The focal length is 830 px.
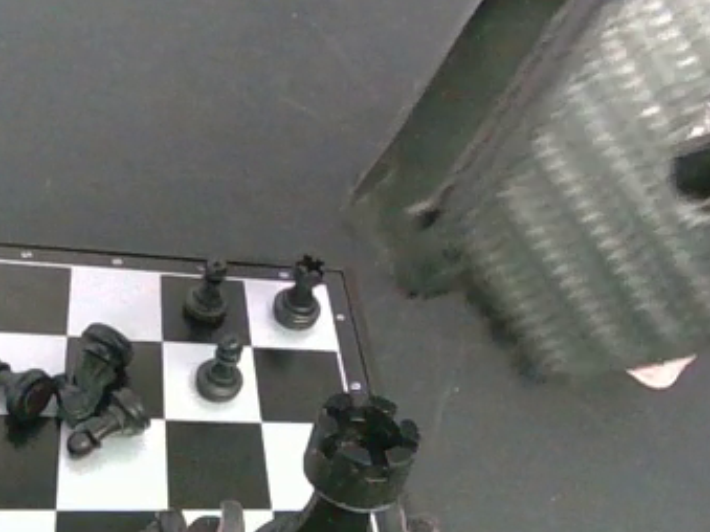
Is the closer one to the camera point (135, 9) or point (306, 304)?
point (306, 304)

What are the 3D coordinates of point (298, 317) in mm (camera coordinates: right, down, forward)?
(-21, 19, 296)

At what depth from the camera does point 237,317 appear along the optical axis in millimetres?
295

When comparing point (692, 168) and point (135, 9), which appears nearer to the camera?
point (692, 168)

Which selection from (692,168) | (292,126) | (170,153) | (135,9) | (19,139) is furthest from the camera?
(135,9)

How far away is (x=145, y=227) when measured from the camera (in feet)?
1.09

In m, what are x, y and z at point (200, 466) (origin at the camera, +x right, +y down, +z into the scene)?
(-0.048, 0.061, 0.248)

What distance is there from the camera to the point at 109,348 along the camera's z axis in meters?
0.25

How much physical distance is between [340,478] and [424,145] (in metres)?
0.04

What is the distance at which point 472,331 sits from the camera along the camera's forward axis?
0.35m

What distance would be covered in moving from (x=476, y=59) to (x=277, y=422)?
190mm

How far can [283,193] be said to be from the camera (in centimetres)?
37.4

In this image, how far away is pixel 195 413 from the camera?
26.1cm

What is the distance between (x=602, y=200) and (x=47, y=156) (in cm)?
32.6

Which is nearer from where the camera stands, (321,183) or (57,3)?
(321,183)

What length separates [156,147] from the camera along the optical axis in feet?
1.21

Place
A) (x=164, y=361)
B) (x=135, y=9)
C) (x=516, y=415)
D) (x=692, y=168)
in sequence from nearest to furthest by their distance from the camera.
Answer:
(x=692, y=168)
(x=164, y=361)
(x=516, y=415)
(x=135, y=9)

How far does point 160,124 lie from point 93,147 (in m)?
0.04

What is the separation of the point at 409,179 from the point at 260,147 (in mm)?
303

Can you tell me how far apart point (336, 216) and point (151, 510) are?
6.95 inches

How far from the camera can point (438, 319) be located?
1.145 feet

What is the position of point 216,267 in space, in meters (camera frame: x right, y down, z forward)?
(-0.048, 0.000, 0.284)

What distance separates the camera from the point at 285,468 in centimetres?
25.8
